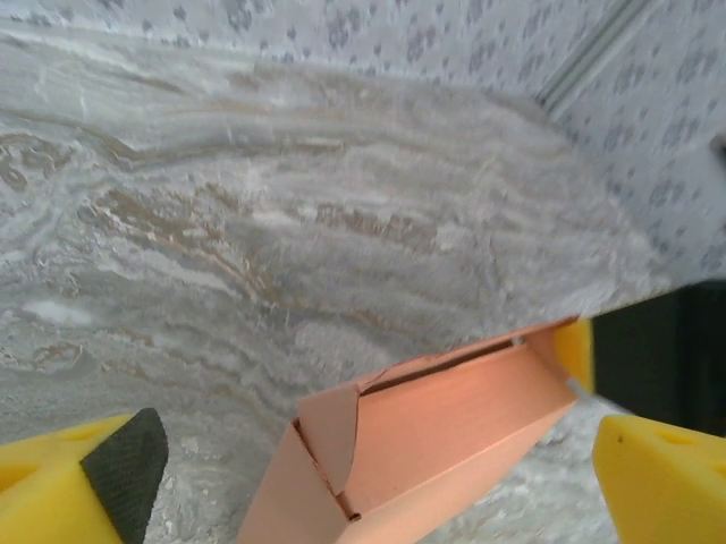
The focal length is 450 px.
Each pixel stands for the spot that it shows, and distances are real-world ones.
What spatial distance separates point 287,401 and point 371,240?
6.32 inches

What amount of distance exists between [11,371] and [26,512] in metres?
0.211

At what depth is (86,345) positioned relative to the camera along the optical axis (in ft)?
0.798

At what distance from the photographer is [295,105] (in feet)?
1.442

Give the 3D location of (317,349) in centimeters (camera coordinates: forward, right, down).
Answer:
(30.3, -3.5, 5.2)

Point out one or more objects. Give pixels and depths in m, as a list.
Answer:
- paper box [454,421]: 0.173 m

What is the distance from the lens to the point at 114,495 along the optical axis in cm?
7.7

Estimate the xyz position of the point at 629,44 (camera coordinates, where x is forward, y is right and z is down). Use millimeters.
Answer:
(665, 393, -345)

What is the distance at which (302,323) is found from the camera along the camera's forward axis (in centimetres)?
30.9

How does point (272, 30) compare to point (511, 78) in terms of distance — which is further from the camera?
point (511, 78)

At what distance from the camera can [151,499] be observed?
0.090 m

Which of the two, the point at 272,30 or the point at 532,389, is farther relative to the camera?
the point at 272,30

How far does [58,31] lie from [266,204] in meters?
0.225

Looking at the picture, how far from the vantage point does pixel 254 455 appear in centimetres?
24.9

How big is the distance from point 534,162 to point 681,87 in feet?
0.797

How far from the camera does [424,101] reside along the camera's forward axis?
1.835 ft

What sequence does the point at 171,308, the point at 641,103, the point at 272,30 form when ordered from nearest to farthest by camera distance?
the point at 171,308, the point at 272,30, the point at 641,103

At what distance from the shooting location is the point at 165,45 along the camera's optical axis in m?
0.407
